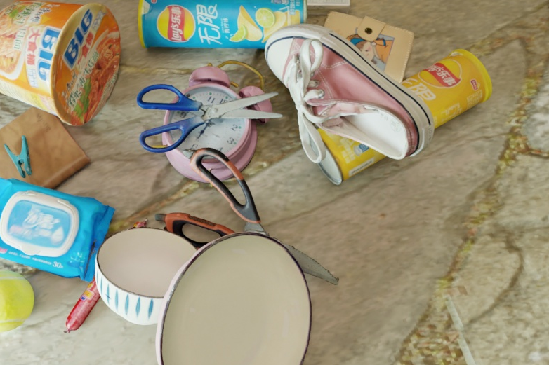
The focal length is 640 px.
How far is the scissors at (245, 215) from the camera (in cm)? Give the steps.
Edge pixels: (158, 219), (336, 278)
Real size across the view ≈ 20.9 cm
Size in pixels = √((336 - 158)² + (278 - 219)²) = 188 px
Depth = focal length · real size / size in pixels = 640 · 20.9 / 188 = 71.1 cm
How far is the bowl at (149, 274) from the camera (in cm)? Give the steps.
Edge pixels: (166, 230), (119, 316)
Real size across the view ≈ 10.5 cm
Size in pixels = √((166 - 119)² + (316 - 230)²) = 98 px
Depth = focal length · real size / size in pixels = 640 · 10.5 / 98 = 68.6 cm
